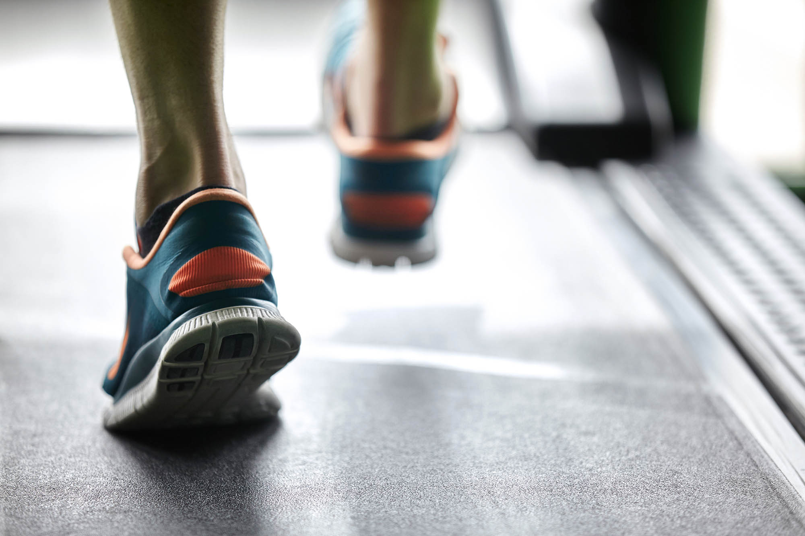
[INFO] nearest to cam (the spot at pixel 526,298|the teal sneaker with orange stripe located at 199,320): teal sneaker with orange stripe located at 199,320
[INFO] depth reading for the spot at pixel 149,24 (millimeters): 671
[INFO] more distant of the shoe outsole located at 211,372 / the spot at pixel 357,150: spot at pixel 357,150
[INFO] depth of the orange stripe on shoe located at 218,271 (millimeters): 675
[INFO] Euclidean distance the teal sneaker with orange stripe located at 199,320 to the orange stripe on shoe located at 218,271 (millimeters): 34
